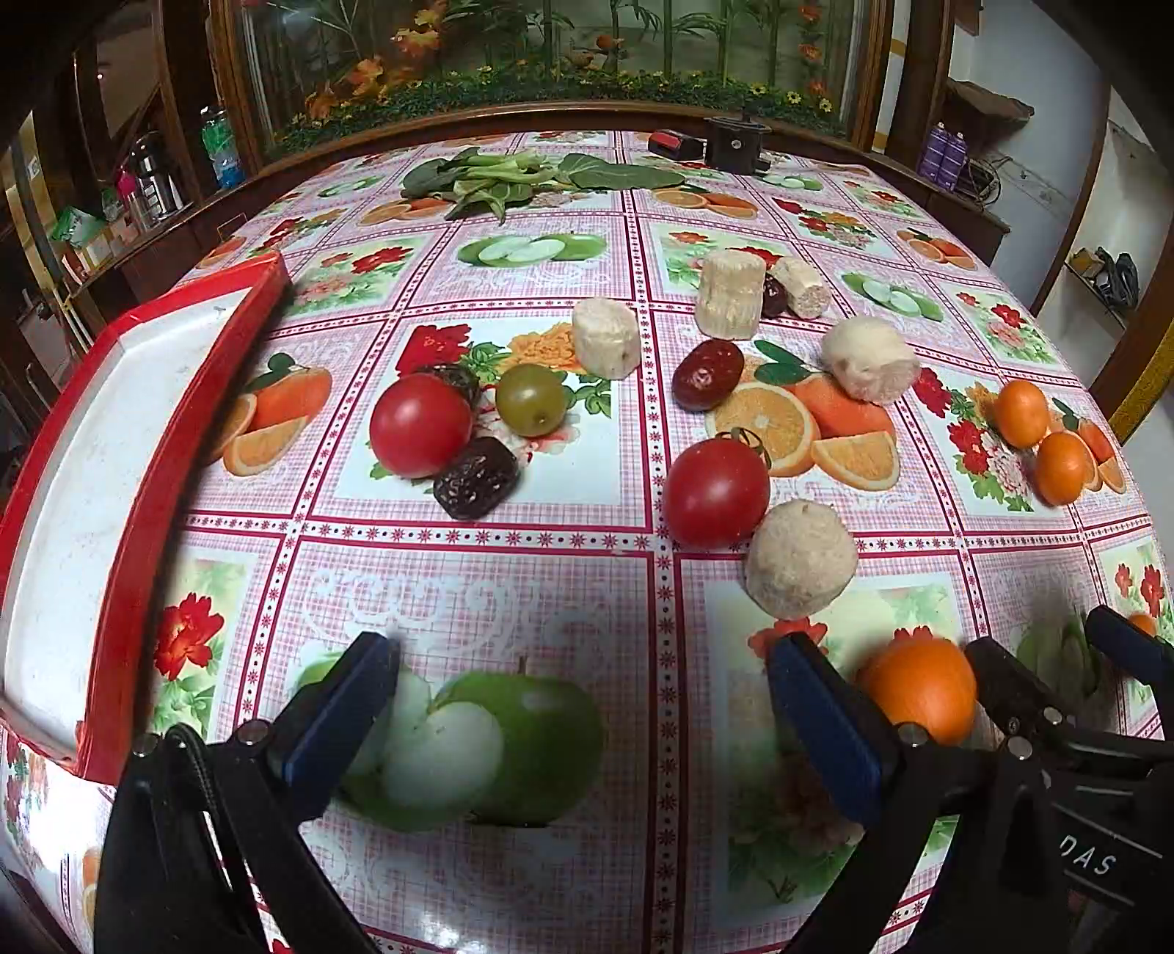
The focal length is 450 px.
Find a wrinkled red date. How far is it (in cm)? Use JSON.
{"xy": [706, 376], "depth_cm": 14.7}
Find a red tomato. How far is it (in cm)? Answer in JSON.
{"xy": [422, 422], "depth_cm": 12.4}
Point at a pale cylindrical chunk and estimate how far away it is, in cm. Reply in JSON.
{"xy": [731, 276], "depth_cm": 15.8}
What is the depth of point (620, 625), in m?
0.116
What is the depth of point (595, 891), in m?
0.077
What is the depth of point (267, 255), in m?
0.201
